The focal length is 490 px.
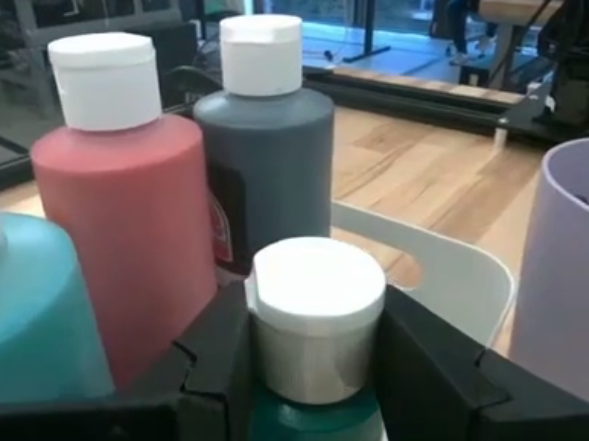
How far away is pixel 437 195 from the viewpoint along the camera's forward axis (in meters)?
0.396

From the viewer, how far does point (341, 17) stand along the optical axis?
4779 millimetres

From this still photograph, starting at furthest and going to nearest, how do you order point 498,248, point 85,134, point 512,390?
point 498,248 → point 85,134 → point 512,390

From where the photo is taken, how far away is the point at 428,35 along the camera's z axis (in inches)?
171.78

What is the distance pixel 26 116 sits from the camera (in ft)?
9.756

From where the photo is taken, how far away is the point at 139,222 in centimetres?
16.2

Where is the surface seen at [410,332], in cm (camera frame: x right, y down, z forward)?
(1.9, 1.8, 8.2)

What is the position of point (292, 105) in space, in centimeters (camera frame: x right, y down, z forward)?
(-0.1, -4.7, 20.2)

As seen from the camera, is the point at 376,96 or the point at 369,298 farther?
the point at 376,96

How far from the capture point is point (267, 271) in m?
0.095

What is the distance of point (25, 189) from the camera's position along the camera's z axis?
41.2cm

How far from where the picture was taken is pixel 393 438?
0.088 metres

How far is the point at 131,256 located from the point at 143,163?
3.2cm

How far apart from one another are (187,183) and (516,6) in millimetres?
1791

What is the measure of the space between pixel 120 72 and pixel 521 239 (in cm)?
28.7

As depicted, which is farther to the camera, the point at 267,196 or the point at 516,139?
the point at 516,139

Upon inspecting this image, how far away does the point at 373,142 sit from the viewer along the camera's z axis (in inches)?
19.37

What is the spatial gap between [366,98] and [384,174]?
0.194 meters

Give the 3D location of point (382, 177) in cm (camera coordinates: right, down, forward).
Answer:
(7.5, -3.7, 42.6)

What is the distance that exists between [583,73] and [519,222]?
0.652 ft

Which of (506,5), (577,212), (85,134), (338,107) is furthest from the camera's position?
(506,5)

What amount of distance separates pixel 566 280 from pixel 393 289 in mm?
63

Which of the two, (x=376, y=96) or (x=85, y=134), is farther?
(x=376, y=96)
